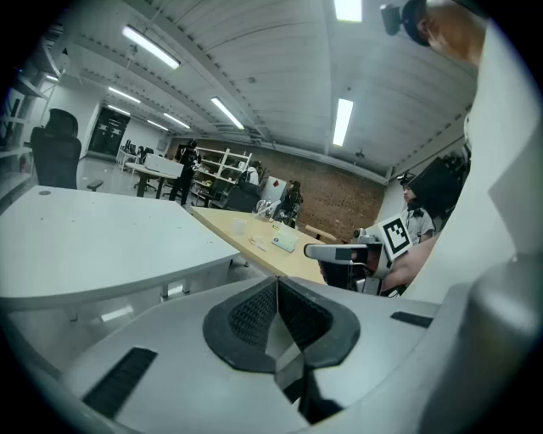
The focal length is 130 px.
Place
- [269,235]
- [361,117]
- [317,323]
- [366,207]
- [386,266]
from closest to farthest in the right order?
[317,323] → [386,266] → [269,235] → [361,117] → [366,207]

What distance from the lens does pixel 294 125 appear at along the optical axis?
2.82m

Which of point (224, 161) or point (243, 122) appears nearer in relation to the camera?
point (243, 122)

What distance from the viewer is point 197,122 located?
150.84 inches

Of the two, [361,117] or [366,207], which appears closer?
[361,117]

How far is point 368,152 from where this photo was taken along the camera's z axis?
98.81 inches

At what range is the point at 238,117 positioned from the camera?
10.028 feet

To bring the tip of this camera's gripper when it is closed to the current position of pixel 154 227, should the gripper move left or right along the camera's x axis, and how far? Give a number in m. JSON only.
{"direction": "left", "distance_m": 0.427}

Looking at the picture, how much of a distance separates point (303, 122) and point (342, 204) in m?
2.35

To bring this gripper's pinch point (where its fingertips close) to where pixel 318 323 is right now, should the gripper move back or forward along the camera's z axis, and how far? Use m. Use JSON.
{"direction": "back", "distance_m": 0.050}

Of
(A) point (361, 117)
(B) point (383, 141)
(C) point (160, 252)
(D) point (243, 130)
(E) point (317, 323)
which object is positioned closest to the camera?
(E) point (317, 323)

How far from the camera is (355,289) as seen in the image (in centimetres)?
18.8

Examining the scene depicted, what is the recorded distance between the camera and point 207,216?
0.72 meters

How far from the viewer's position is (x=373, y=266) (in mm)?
175

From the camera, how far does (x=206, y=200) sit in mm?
1595

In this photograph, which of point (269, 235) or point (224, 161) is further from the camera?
point (224, 161)

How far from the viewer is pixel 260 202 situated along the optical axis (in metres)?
1.33

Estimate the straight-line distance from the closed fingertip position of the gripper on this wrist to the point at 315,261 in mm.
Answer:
649

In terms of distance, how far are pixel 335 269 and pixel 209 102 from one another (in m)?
4.46

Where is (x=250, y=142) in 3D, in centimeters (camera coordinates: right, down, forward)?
(-81.9, -252.5, 407.3)

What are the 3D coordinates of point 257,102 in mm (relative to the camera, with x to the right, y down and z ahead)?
(-378, -2551, 2319)

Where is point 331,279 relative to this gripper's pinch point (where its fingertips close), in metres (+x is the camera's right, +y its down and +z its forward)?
(0.103, 0.072, 0.114)

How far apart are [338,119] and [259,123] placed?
2.30m

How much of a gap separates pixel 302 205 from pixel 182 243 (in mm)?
3479

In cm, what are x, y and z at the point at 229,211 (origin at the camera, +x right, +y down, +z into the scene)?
(-38.1, -3.3, 105.9)

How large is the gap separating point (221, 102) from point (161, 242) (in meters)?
3.15

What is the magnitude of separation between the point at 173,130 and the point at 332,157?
664.5 centimetres
